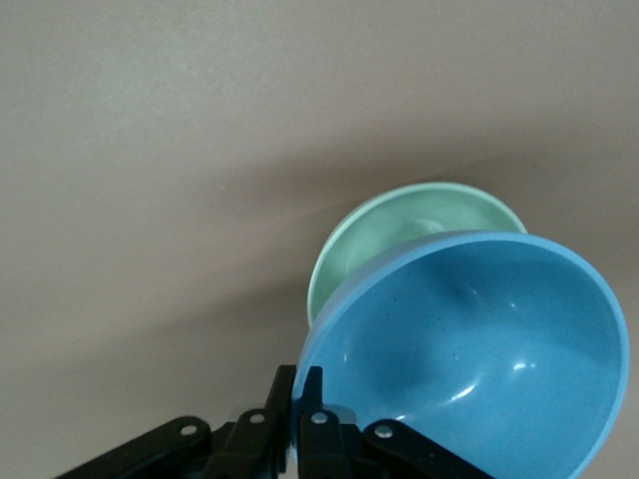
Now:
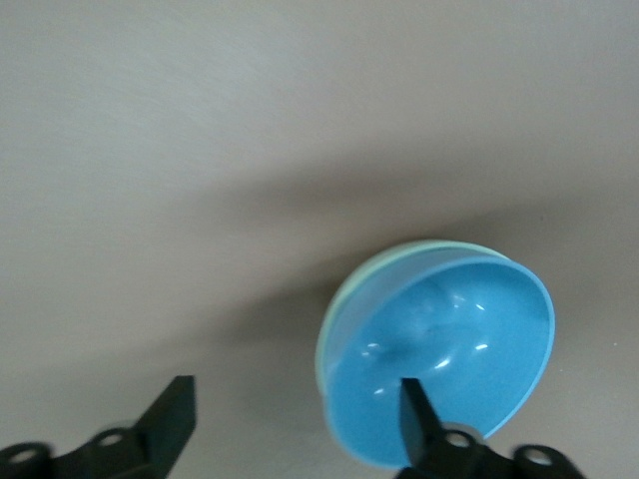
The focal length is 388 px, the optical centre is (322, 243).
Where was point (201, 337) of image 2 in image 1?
[194, 290]
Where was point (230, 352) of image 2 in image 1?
[223, 304]
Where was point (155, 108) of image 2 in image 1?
[137, 53]
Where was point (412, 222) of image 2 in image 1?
[402, 169]
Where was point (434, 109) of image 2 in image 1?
[423, 51]
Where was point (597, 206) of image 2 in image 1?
[591, 151]
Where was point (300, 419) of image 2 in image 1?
hidden
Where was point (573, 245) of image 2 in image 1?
[566, 193]
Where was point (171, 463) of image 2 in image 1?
on the gripper
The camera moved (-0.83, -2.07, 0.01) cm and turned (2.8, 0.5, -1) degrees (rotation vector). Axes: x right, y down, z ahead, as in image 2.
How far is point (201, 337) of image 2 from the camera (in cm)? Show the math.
Match in image 1: (194, 290)
Lens distortion: small
Without the rotation = (194, 290) rotated by (-2.8, -0.5, 1) degrees = (188, 307)
Parallax in y = 307 - 337 = -30 px
Pixels from centre = 307 - 243 = 64 px
Depth = (focal length * move down - pixels from centre * move ahead) / parallax = (388 * (-2.07) - 64 * 0.01) / (-30) = (-803.16 - 0.64) / (-30) = -803.8 / (-30) = 26.8 cm
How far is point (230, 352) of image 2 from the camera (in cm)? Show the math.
Match in image 1: (223, 304)
Lens distortion: small
Without the rotation = (223, 304) rotated by (-2.8, -0.5, 1) degrees = (217, 322)
Parallax in y = 322 - 352 = -30 px
Pixels from centre = 322 - 243 = 79 px
Depth = (focal length * move down - pixels from centre * move ahead) / parallax = (388 * (-2.07) - 79 * 0.01) / (-30) = (-803.16 - 0.79) / (-30) = -803.95 / (-30) = 26.8 cm
